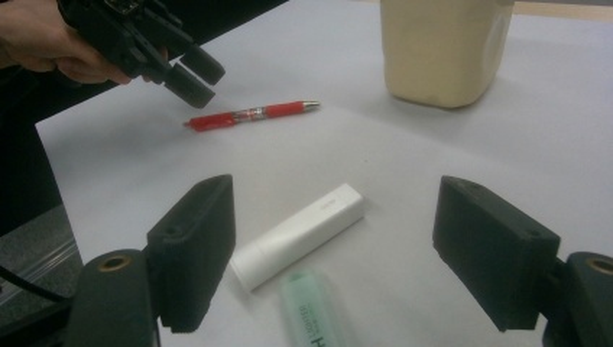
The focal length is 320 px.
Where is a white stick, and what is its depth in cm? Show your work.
Location: (302, 232)
Edges: (235, 277), (360, 193)
Size in pixels = sqrt((360 - 235)^2 + (277 - 193)^2) = 151 px
Physical size: about 8.9 cm
Distance from the camera = focal length * physical size / size in pixels = 320 * 8.9 / 151 = 18.9 cm
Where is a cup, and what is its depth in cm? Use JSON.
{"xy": [444, 46], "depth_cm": 23.0}
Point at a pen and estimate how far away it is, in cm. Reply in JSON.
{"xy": [249, 113], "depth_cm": 32.4}
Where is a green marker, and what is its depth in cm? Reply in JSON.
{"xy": [315, 314], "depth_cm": 15.5}
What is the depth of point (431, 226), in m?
0.194
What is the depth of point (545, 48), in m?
0.307
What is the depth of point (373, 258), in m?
0.187
